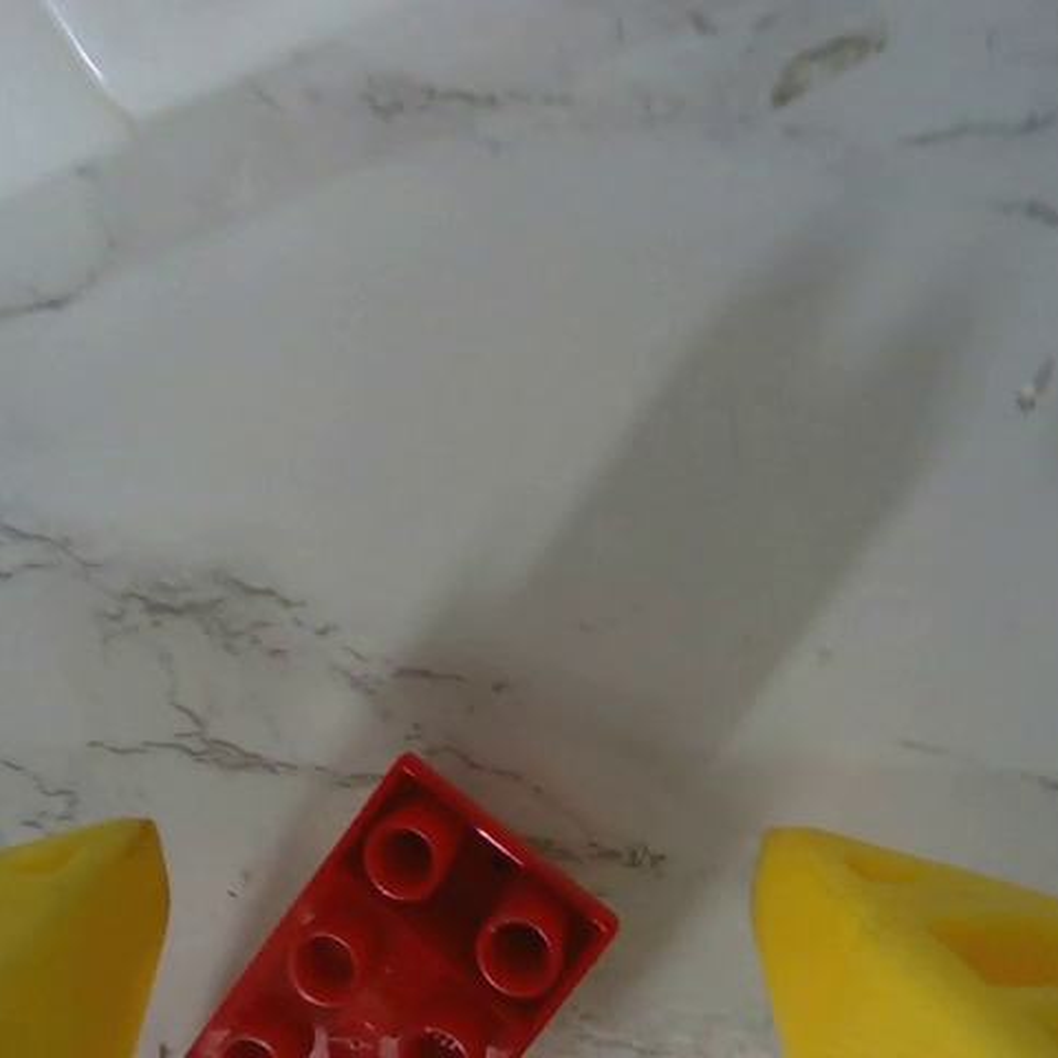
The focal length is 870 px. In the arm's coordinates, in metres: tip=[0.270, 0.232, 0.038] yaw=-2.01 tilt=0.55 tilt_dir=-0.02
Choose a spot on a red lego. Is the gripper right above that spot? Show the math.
Red lego: at (435, 942)
Going straight down, the gripper lands at: (476, 852)
Error right in the image ≈ -0.004 m
Error up in the image ≈ -0.010 m
Image right, in the arm's axes = (cos(yaw), sin(yaw)) = (cos(-2.01), sin(-2.01)) = (-0.425, -0.905)
Image up, in the arm's axes = (-sin(yaw), cos(yaw)) = (0.905, -0.425)
Move = error right × image right + error up × image up = -0.004 × (-0.425, -0.905) + (-0.010) × (0.905, -0.425) = (-0.007, 0.008) m
New position = tip + move = (0.270, 0.232) + (-0.007, 0.008) = (0.263, 0.240) m
Length of the move = √((-0.007)² + 0.008²) = 0.011 m
Lined up (within 0.02 m)? 0.011 < 0.02, so yes
